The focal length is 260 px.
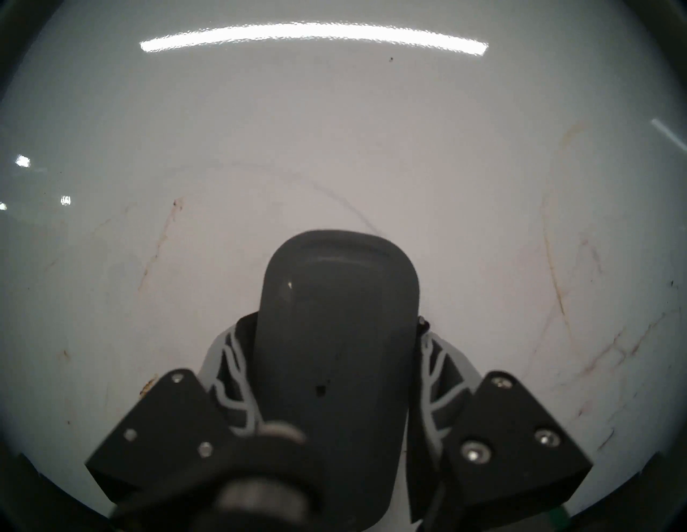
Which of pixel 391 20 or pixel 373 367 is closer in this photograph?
pixel 373 367

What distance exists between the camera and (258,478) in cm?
4.3

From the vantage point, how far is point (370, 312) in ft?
0.307

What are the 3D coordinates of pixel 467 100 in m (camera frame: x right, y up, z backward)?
(0.067, 0.085, -0.127)

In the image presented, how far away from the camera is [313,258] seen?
96 millimetres

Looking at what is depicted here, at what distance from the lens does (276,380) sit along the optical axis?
0.313 feet

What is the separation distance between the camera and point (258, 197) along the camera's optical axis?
117 millimetres

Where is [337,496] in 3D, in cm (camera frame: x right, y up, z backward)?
(-0.1, -9.4, -9.1)

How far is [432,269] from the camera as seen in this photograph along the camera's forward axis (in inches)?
4.66

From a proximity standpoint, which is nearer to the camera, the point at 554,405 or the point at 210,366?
the point at 210,366

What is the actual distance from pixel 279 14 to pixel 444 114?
0.110 m

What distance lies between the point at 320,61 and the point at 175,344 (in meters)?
0.156

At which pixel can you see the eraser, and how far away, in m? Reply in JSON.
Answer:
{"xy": [334, 315], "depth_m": 0.093}

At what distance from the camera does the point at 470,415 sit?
6.0cm

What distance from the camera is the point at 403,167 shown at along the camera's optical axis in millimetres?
122

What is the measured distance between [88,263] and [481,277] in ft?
0.633

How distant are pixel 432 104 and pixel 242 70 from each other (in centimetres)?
10.0

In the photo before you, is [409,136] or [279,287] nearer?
[279,287]
